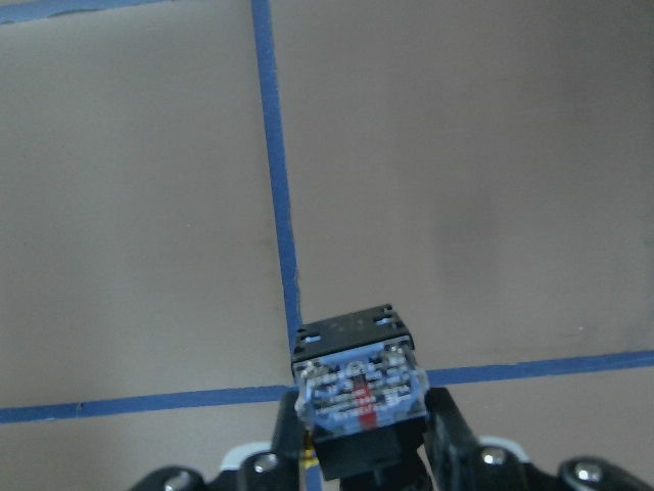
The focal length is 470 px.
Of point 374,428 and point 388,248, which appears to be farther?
point 388,248

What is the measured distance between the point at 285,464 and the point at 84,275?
0.222 meters

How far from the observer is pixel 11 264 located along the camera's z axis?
11.21 inches

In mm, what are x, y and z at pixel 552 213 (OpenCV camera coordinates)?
(127, -19, 269)

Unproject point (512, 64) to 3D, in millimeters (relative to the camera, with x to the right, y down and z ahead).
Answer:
(102, -100, 261)

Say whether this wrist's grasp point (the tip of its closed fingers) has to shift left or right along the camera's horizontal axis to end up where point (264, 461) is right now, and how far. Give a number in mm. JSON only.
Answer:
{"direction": "left", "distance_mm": 27}

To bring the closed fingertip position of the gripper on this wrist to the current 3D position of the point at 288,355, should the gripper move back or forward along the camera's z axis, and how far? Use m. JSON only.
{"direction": "forward", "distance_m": 0.123}

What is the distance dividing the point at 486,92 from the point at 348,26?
8.5cm

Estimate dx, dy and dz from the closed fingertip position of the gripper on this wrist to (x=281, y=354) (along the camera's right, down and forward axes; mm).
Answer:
(-40, 6, 123)

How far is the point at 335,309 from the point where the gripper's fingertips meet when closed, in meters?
0.121

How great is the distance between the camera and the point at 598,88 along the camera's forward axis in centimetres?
26.1

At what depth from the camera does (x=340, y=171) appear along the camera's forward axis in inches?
10.67

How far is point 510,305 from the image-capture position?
0.903ft

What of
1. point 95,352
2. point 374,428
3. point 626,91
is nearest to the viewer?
point 374,428

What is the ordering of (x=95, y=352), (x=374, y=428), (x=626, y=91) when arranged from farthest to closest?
(x=95, y=352) → (x=626, y=91) → (x=374, y=428)

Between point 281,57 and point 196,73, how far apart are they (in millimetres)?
49

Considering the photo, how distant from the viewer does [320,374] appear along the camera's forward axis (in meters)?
0.128

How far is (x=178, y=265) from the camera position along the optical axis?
281 mm

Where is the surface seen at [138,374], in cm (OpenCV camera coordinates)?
(-11.6, 7.8, 28.9)

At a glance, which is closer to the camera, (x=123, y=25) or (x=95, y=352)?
(x=123, y=25)

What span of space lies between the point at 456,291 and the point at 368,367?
16.2 centimetres

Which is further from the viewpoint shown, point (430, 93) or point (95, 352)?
point (95, 352)

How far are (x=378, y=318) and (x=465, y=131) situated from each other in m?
0.159

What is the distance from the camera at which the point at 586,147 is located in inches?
10.41

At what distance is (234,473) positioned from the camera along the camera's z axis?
0.115 meters

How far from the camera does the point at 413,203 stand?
10.68 inches

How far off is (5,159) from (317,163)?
0.603 ft
